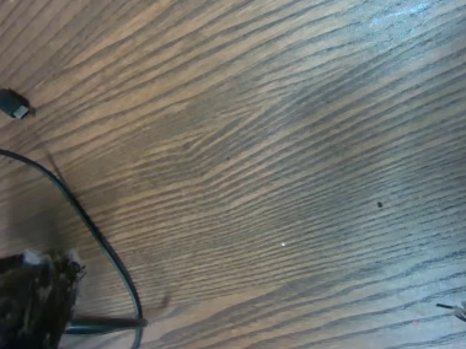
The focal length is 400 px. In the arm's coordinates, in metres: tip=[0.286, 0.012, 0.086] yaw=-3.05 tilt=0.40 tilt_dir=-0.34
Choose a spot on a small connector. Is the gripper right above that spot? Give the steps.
Small connector: at (11, 103)
Spot straight below the gripper: (358, 151)
Offset right in the image: about -0.229 m
Offset up in the image: about 0.004 m
Image right, in the arm's axes = (cos(yaw), sin(yaw)) = (cos(-3.05), sin(-3.05)) = (-0.996, -0.091)
Image up, in the arm's axes = (-sin(yaw), cos(yaw)) = (0.091, -0.996)
Move = offset right * image right + offset up * image up = -0.229 * (-0.996, -0.091) + 0.004 * (0.091, -0.996) = (0.228, 0.017) m
New position = tip + move = (0.286, 0.012) + (0.228, 0.017) = (0.514, 0.029) m
Distance to move = sqrt(0.228^2 + 0.017^2) = 0.229 m
Lined up (within 0.02 m)? 0.229 >= 0.02, so no
